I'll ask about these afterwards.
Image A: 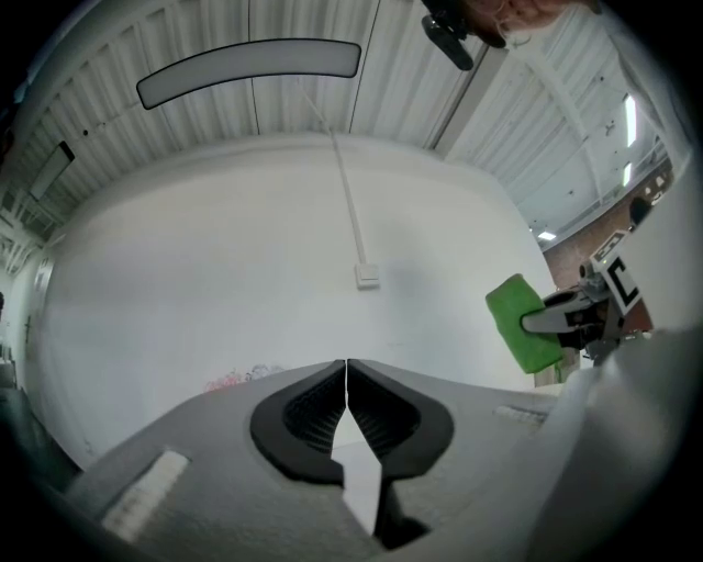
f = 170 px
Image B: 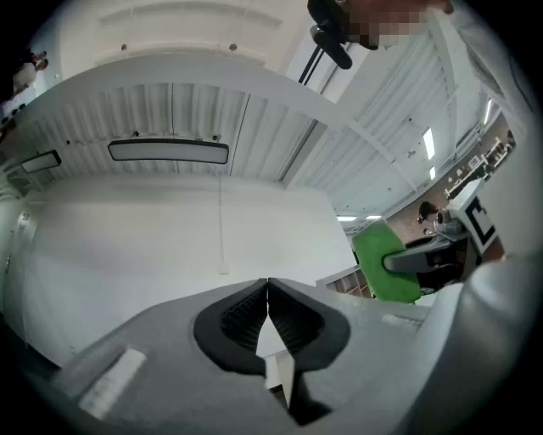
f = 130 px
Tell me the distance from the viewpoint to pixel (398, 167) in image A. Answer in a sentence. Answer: I'd estimate 99.6 cm.
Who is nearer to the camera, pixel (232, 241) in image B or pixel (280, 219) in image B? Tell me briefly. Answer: Should be pixel (232, 241) in image B.
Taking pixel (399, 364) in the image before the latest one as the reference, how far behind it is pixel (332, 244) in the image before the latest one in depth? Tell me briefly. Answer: Roughly 13.5 cm.
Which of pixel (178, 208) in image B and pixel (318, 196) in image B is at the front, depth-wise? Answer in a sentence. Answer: The nearer one is pixel (178, 208) in image B.
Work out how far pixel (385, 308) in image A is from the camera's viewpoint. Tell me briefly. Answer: 60.8 cm from the camera.
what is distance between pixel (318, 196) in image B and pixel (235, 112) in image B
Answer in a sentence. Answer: They're about 191.1 cm apart.
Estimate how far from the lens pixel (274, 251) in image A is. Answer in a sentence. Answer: That's 61.9 cm.
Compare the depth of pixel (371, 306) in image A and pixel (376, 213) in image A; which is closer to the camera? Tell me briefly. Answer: Pixel (371, 306) in image A.
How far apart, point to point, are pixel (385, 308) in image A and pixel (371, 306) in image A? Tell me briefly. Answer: Straight line: 5.2 cm.
